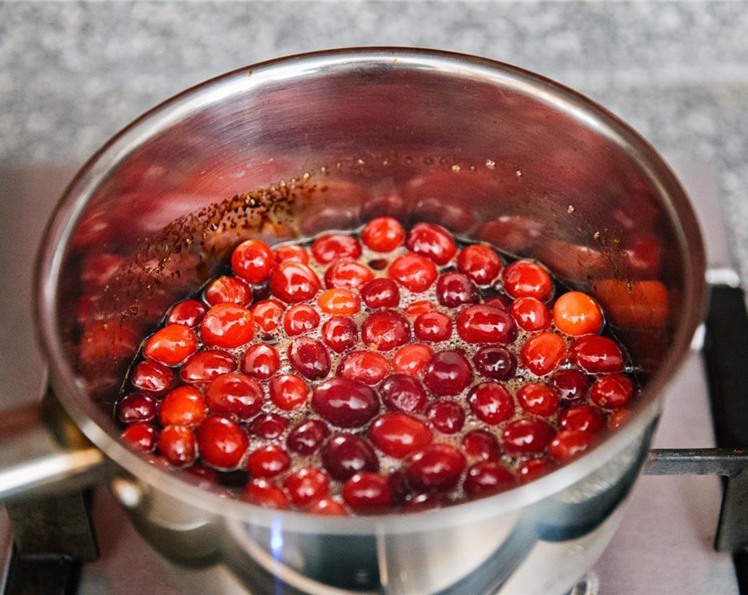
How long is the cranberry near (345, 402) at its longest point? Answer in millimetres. Approx. 20 millimetres
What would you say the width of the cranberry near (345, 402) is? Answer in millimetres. Approx. 14 millimetres
